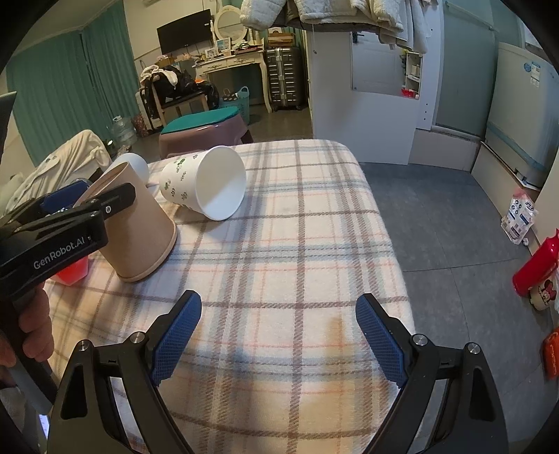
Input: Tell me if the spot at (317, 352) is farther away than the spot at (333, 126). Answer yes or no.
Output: no
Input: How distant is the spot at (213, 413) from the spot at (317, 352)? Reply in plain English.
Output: distance from the spot at (317, 352) to the spot at (213, 413) is roughly 81 millimeters
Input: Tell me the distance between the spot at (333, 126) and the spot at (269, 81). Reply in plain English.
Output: The straight-line distance between the spot at (333, 126) and the spot at (269, 81) is 1262 millimeters.
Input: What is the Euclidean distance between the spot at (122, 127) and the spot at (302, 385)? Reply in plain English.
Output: The spot at (122, 127) and the spot at (302, 385) sit about 3073 millimeters from each other.
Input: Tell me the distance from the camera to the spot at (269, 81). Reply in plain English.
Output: The camera sees the spot at (269, 81) at a depth of 1759 millimeters.
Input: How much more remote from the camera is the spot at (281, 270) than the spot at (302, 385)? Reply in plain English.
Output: Taking the spot at (302, 385) as the reference, the spot at (281, 270) is farther away by 59 millimeters.
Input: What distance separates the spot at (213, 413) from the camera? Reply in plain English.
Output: The spot at (213, 413) is at a depth of 98 millimeters.
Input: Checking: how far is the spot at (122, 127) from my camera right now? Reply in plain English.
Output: Along the camera's viewing axis, the spot at (122, 127) is 1931 millimeters out.
